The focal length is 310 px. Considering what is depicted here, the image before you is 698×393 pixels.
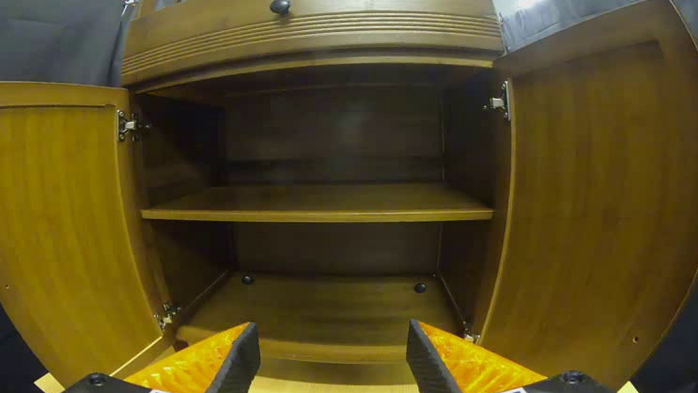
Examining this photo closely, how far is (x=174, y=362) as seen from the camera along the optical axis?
0.091 metres

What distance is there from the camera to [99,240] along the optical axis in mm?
327

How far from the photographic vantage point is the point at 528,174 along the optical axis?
0.328m

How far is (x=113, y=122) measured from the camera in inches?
13.68

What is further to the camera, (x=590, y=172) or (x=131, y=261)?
(x=131, y=261)

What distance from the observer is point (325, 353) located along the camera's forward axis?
481 mm

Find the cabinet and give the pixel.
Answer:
(312, 25)

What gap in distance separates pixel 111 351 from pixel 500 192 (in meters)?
0.667

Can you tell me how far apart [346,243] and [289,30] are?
62.1cm

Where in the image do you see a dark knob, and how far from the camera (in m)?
(280, 5), 0.325 m

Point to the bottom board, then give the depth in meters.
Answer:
(317, 307), 0.644 meters

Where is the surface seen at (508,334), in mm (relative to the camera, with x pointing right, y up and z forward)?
(231, -220, 345)

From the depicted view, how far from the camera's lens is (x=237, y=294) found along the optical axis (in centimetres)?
69.2

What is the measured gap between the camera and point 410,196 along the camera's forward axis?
0.519 metres

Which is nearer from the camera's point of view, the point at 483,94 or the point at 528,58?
the point at 528,58

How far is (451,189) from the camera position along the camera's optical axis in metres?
0.595

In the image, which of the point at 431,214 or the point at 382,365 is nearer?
the point at 431,214

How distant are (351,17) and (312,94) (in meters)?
0.399

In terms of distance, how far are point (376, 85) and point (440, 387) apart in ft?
2.278

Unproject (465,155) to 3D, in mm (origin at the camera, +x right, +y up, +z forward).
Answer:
(230, 92, 560)
